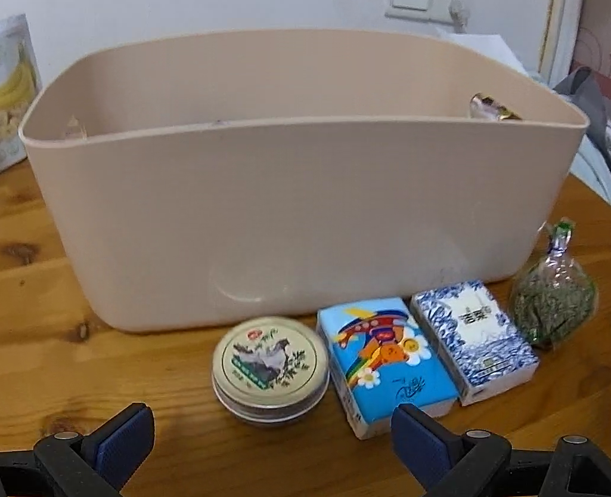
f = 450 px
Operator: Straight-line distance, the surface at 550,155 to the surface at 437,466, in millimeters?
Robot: 167
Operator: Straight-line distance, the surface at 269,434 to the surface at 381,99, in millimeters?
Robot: 291
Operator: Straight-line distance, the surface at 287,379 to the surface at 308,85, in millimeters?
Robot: 251
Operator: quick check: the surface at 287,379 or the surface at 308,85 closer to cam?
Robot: surface at 287,379
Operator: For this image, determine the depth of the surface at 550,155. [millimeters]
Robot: 197
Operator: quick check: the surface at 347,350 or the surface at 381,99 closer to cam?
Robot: surface at 347,350
